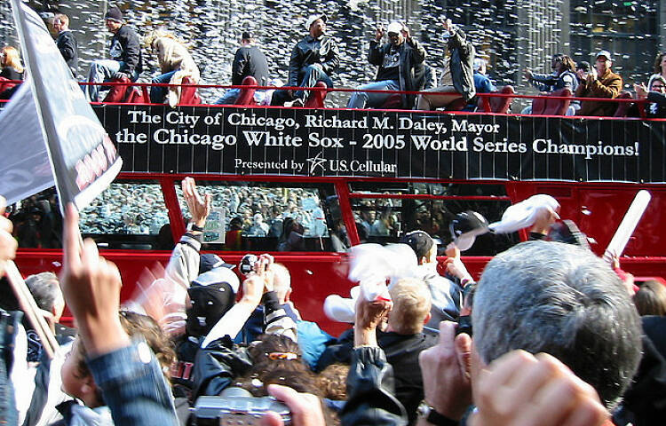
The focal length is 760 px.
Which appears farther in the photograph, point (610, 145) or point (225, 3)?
point (225, 3)

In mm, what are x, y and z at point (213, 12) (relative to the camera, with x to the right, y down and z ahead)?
(-2629, -4408, 16828)

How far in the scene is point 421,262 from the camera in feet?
17.9

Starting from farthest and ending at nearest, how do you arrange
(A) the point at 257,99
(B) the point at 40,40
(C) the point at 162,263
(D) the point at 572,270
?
(A) the point at 257,99 → (C) the point at 162,263 → (B) the point at 40,40 → (D) the point at 572,270

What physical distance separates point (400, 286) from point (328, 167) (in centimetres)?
505

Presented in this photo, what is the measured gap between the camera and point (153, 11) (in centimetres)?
1734

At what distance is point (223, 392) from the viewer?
216 centimetres

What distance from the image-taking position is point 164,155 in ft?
25.7

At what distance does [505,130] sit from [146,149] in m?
3.75

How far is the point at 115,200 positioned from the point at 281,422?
275 inches

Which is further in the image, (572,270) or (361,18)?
(361,18)

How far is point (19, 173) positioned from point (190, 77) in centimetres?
580

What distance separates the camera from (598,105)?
852 cm

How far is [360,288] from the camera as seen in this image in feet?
6.84

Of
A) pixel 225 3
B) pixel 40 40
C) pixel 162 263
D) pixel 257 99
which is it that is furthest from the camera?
pixel 225 3

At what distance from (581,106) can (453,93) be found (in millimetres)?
1713

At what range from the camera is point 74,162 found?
2.10 m

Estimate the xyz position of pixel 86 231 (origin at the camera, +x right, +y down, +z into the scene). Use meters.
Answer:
(-2.54, 0.19, 7.89)

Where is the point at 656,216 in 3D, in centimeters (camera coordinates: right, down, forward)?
(345, 4, 814)

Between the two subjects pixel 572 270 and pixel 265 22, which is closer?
pixel 572 270

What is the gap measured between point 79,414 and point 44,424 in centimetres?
93

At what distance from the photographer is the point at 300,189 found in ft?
26.0

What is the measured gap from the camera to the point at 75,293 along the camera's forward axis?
3.59ft
